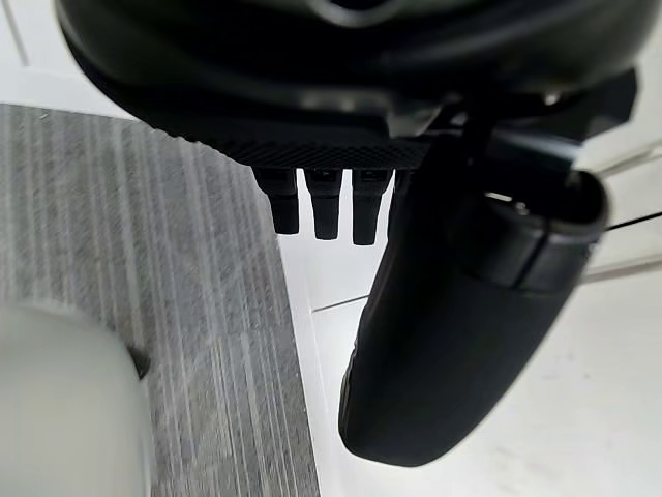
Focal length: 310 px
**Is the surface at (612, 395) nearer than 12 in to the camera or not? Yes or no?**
Yes.

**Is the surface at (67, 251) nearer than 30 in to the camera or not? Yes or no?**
Yes.

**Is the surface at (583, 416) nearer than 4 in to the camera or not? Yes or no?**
No.

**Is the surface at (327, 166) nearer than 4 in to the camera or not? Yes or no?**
Yes.

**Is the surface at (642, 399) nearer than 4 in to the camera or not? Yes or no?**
No.

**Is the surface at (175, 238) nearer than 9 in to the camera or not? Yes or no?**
No.

